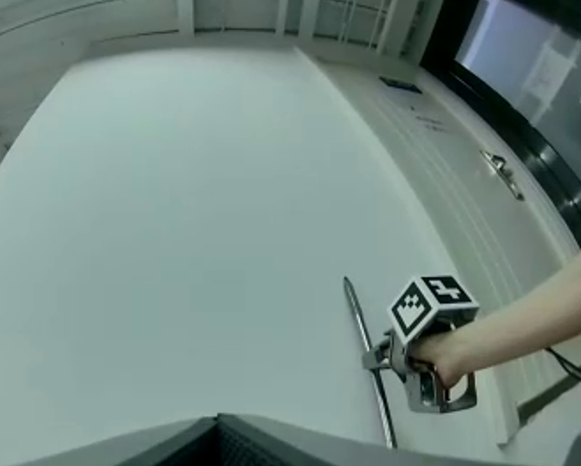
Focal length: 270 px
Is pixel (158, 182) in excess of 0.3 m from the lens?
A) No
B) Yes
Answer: B
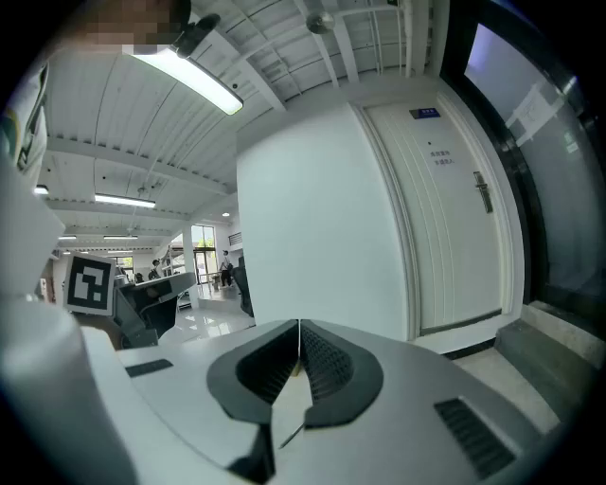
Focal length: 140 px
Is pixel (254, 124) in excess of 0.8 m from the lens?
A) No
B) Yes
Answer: B
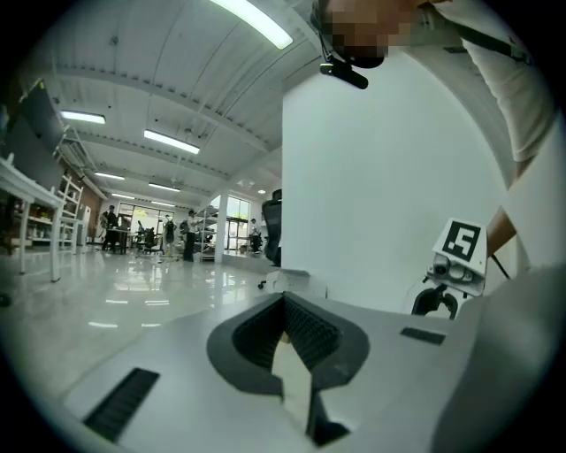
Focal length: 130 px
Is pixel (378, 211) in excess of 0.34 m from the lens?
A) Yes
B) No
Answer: A
